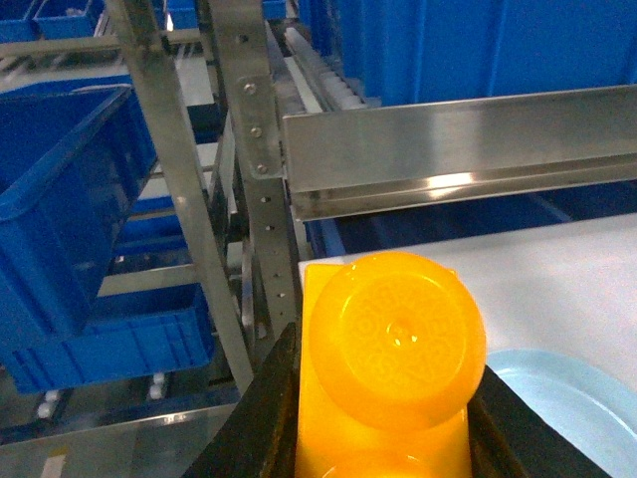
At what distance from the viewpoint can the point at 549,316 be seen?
0.393m

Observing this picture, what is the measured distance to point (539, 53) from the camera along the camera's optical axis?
0.336 m

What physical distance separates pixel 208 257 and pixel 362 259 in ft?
1.704

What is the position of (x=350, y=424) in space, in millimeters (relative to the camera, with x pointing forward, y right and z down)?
(67, 4, 29)

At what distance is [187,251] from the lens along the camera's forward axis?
58.5 cm

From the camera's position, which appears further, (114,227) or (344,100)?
(114,227)

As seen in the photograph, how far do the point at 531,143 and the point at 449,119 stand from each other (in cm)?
8.8

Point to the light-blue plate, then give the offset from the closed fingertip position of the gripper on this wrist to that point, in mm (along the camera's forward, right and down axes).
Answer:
(566, 407), offset (219, 181, 103)

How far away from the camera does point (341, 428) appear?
0.068m

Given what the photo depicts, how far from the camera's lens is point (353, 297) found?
6.7 cm

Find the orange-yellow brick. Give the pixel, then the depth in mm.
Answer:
(393, 364), 63 mm

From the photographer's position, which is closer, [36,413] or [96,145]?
[96,145]

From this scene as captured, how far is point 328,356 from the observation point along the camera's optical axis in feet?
0.214

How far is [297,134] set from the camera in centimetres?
34.1

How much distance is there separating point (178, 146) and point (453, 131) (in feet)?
0.942

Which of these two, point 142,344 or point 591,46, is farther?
point 142,344

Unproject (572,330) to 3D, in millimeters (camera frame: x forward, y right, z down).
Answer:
(380, 231, 76)

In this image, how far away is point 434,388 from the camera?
0.202 feet

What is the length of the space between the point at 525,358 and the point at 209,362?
729 millimetres
